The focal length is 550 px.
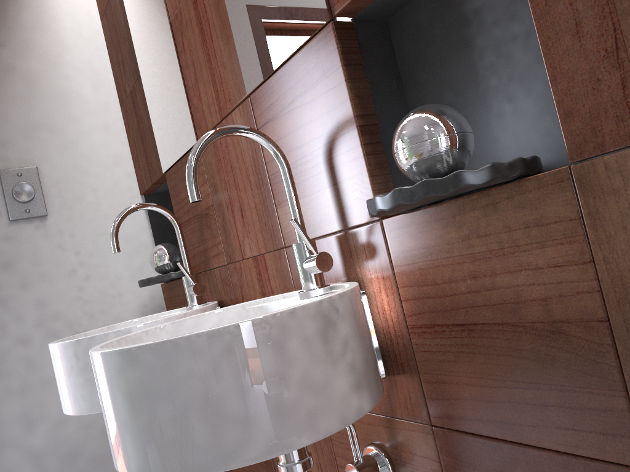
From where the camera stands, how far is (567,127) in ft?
1.81

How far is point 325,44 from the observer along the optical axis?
864 mm

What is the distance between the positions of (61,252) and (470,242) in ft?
4.83

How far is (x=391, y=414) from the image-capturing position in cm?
89

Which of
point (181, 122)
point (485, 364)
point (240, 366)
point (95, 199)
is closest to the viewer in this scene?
point (240, 366)

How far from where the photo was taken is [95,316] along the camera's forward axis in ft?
5.83

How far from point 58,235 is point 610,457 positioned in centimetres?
166

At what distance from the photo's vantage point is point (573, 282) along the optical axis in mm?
579

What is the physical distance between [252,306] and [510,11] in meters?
0.66

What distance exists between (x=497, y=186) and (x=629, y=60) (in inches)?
7.5

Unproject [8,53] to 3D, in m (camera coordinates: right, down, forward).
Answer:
(-0.99, -0.59, 1.77)

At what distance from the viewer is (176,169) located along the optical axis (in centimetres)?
155

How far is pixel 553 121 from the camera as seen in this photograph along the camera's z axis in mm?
690

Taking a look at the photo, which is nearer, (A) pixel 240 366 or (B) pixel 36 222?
(A) pixel 240 366

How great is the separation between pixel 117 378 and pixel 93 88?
1477 millimetres

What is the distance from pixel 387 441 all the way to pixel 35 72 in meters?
1.63

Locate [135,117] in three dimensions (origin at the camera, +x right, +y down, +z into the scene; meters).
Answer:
(-0.59, -0.39, 1.80)

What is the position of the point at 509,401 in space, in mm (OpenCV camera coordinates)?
(242, 206, 681)

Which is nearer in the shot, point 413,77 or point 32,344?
point 413,77

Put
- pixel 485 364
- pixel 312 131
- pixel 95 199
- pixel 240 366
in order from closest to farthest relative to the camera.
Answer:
pixel 240 366 → pixel 485 364 → pixel 312 131 → pixel 95 199

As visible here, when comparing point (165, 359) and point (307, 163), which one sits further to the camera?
point (307, 163)

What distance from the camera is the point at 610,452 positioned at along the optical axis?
22.8 inches

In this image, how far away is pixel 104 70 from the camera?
1916mm
